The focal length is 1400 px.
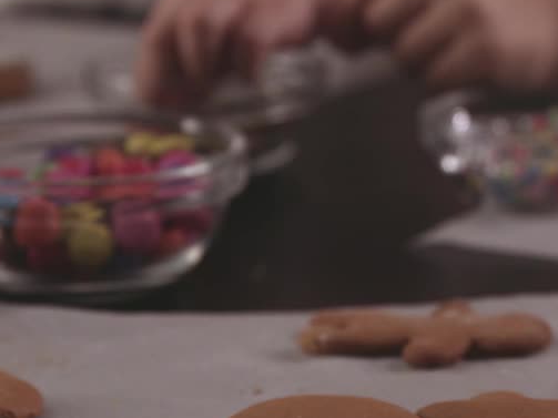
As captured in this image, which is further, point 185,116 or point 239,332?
point 185,116

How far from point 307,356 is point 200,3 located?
54 centimetres

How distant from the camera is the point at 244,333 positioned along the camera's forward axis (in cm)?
74

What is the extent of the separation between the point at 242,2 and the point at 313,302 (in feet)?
1.48

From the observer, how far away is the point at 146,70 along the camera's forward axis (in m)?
1.18

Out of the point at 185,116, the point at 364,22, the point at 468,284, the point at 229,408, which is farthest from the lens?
the point at 364,22

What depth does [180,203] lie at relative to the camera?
2.60 ft

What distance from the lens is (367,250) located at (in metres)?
0.88

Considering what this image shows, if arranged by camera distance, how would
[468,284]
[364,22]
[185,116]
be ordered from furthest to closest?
[364,22] → [185,116] → [468,284]

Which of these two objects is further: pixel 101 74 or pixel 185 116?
pixel 101 74

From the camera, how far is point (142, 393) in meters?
0.66

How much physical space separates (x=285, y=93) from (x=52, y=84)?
1.38 ft

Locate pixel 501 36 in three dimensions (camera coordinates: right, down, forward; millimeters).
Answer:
(182, -141, 1132)

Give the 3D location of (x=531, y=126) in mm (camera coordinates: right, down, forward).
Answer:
(189, -62, 1037)

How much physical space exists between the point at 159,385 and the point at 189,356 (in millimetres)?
40

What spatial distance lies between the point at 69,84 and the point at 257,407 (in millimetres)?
933

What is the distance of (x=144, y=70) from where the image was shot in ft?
3.87

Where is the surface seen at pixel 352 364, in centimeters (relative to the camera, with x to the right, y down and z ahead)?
(4, 8, 69)

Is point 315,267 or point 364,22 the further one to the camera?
point 364,22

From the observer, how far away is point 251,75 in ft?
3.86

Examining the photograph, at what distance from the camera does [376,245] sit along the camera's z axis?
0.89 m

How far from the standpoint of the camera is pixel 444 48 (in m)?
1.16

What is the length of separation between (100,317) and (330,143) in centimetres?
45
